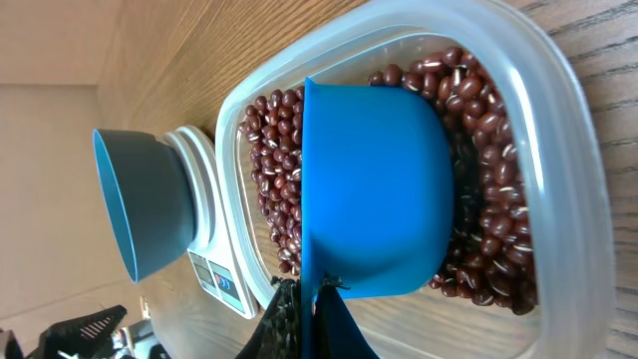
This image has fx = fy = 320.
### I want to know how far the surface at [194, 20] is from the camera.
33.8 centimeters

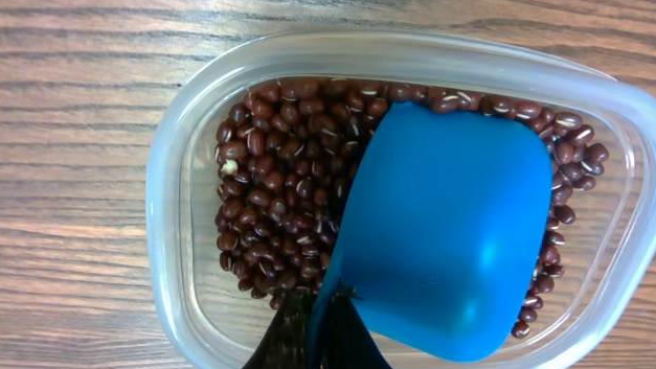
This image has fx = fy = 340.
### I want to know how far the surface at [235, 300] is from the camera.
18.9 centimeters

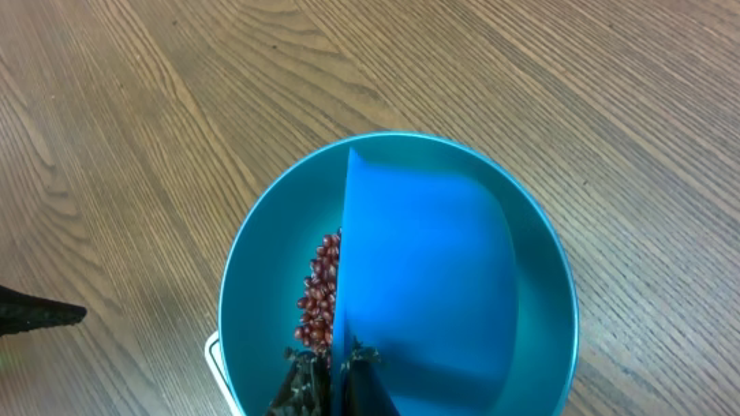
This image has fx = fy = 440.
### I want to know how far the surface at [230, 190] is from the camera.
35.9 centimeters

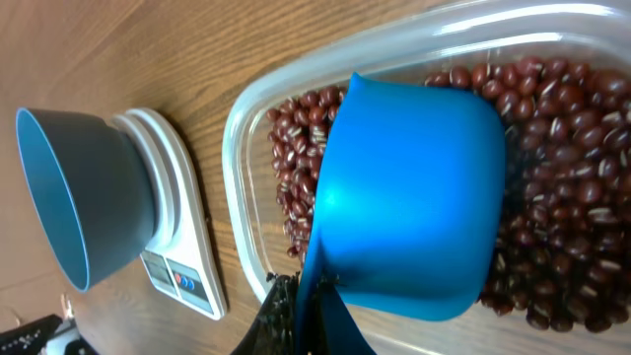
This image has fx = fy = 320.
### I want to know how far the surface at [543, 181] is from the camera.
10.3 centimeters

